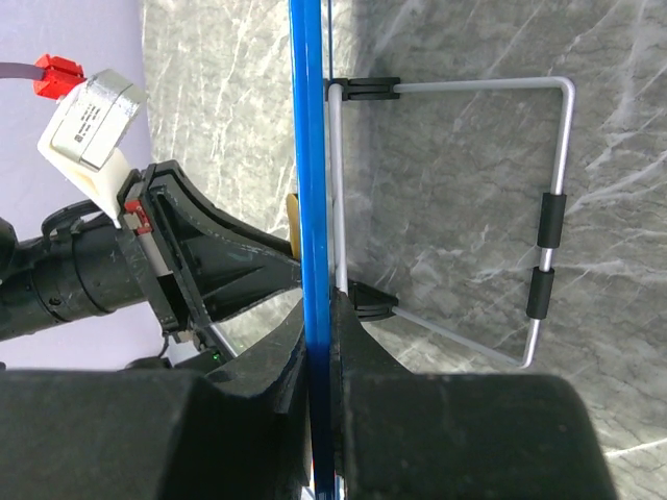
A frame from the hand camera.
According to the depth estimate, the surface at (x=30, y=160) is 567 millimeters from the camera.
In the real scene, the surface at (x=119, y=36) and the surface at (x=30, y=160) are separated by 213 millimeters, point to point.
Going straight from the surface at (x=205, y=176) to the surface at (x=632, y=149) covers 445 millimeters.
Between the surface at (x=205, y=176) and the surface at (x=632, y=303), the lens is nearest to the surface at (x=632, y=303).
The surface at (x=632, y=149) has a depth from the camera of 171 millimeters.
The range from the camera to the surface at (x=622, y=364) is 194 millimeters.
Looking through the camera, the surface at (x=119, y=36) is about 555 millimeters away.
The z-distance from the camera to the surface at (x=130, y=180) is 232 millimeters.
